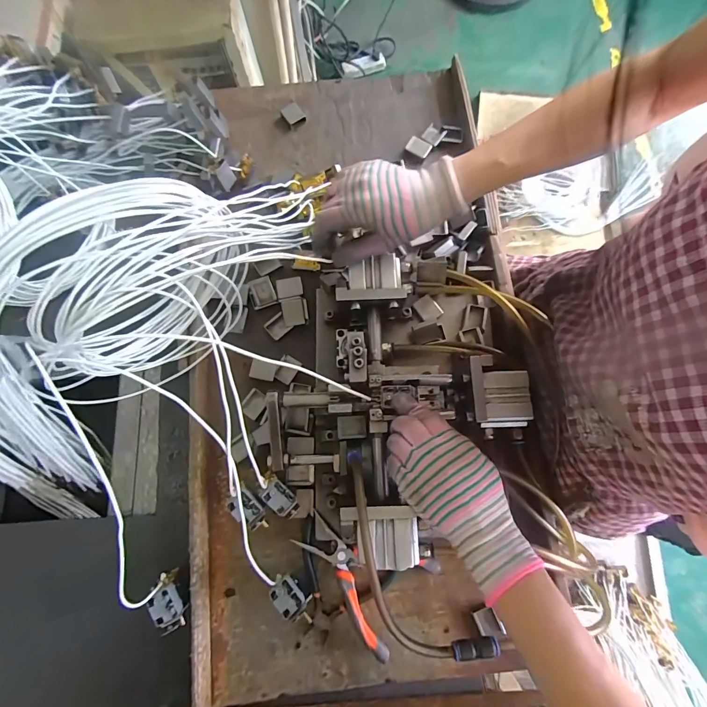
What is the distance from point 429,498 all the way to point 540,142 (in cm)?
33.7

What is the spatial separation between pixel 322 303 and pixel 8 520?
477 millimetres

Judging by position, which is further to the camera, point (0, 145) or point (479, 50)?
point (479, 50)

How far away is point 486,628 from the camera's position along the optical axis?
1.235 feet

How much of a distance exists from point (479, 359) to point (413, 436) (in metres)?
0.12

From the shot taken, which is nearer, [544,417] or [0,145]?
[544,417]

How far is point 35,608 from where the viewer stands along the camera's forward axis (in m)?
0.44

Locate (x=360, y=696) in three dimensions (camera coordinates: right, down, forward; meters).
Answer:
(0.007, 0.368, 0.392)

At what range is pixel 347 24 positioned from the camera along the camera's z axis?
141.0 centimetres

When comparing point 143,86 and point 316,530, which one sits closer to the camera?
point 316,530

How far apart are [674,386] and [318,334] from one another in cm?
34.2

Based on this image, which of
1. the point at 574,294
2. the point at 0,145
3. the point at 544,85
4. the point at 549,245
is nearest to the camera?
the point at 574,294

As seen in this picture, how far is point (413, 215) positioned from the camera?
13.75 inches

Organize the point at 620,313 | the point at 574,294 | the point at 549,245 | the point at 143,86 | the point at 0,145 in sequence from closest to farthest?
the point at 620,313 < the point at 574,294 < the point at 0,145 < the point at 143,86 < the point at 549,245

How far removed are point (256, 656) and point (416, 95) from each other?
0.76 metres

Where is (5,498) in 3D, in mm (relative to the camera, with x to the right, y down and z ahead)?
(-436, 182, 458)

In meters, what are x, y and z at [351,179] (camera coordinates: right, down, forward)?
(-0.002, -0.170, 0.357)

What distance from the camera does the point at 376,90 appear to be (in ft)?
1.82

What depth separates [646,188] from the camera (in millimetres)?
1301

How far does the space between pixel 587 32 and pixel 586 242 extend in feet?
3.43

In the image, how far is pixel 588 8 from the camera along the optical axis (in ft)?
5.27

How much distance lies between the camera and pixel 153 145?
499 mm

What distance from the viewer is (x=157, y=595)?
364 mm
